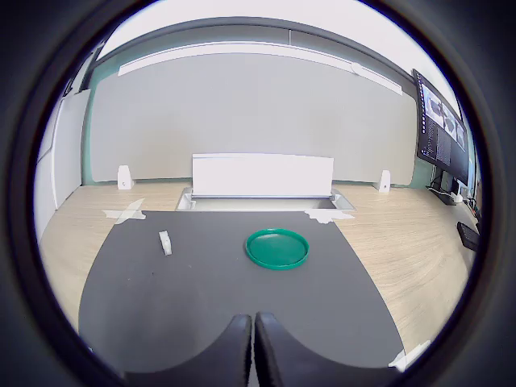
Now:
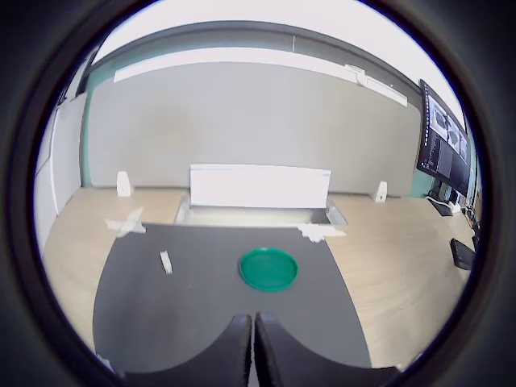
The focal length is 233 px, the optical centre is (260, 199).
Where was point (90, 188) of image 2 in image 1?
[91, 185]
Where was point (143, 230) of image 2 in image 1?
[142, 217]
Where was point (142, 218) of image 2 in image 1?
[142, 207]
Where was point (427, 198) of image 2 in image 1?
[430, 189]
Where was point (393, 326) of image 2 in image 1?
[416, 303]
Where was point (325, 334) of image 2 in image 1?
[346, 313]
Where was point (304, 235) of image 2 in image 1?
[311, 217]
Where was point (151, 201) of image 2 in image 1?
[152, 192]
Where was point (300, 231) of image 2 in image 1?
[307, 214]
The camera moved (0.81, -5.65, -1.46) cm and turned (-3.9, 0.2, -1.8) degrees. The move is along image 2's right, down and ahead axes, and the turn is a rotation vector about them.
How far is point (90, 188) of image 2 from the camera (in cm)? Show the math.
In image 1: (91, 185)
Lens distortion: too large to triangulate
Estimated depth ≈ 47.5 cm
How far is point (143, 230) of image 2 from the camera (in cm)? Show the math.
In image 1: (142, 217)
Lens distortion: too large to triangulate
Estimated depth ≈ 36.5 cm
